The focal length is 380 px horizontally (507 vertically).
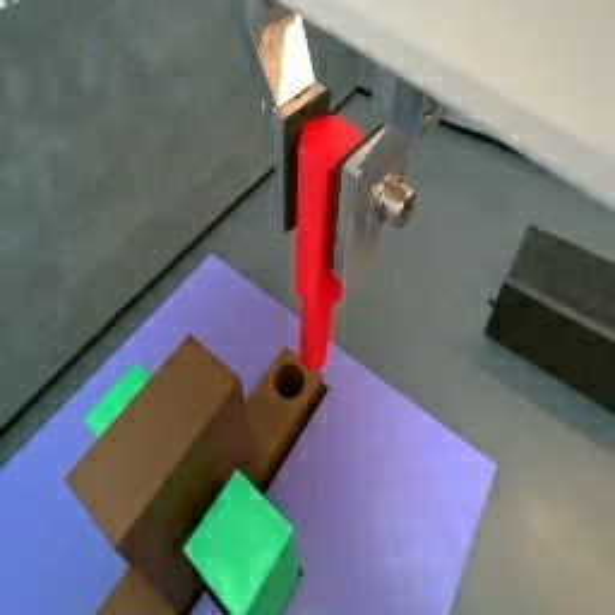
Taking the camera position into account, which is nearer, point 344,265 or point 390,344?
point 344,265

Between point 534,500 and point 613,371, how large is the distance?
0.304 feet

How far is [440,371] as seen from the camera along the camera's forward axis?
30.7 cm

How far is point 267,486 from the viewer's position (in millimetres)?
220

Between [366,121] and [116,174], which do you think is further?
[366,121]

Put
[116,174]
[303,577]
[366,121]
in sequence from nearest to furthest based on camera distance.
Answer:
[303,577], [116,174], [366,121]

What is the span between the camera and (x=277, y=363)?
238 mm

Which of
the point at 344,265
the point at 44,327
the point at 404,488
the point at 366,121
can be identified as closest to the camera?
the point at 344,265

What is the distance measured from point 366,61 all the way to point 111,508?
1.832 feet

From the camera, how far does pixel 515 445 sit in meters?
0.271

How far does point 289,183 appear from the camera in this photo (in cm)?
13.9

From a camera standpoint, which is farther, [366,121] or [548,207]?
[366,121]

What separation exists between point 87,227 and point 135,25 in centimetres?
16.4

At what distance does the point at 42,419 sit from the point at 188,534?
215 millimetres

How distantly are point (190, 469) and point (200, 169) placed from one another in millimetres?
311

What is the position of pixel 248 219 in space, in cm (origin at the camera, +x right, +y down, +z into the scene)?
(-5.7, -7.5, 41.6)

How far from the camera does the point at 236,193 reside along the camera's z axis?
425 mm

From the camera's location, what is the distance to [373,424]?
225 mm

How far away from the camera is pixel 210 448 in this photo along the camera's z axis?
147mm

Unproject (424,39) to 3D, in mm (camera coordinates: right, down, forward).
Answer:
(22, -36, 67)

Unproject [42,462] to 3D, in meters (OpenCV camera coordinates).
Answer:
(-0.152, 0.067, 0.220)

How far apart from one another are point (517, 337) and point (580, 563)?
0.124 metres

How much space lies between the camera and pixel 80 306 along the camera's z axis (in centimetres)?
32.7
